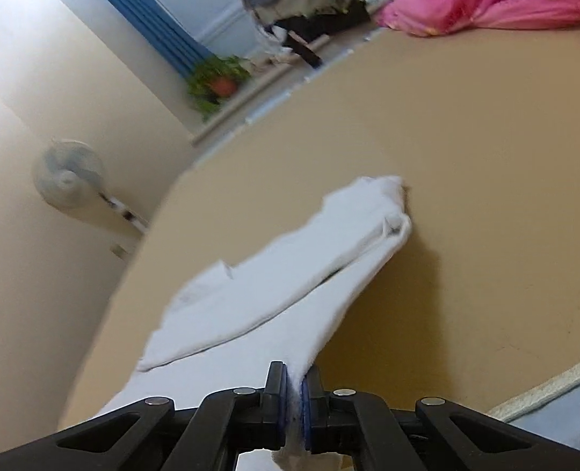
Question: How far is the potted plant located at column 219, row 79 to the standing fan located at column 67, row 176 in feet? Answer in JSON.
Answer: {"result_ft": 3.7}

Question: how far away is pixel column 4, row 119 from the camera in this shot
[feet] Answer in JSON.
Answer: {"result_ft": 6.9}

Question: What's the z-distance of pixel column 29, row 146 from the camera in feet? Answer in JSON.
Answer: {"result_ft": 7.2}

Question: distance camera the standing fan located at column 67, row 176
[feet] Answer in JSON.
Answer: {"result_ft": 6.7}

